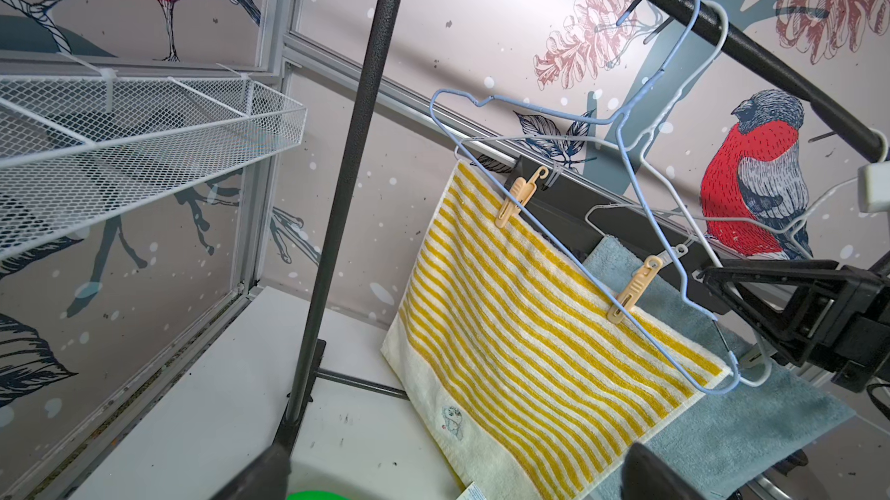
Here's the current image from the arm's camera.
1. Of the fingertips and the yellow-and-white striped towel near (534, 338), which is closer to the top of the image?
the yellow-and-white striped towel near (534, 338)
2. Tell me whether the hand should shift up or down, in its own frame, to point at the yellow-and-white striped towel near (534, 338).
down
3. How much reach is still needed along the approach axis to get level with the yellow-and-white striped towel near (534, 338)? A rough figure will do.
24 centimeters
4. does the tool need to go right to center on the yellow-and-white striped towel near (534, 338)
yes
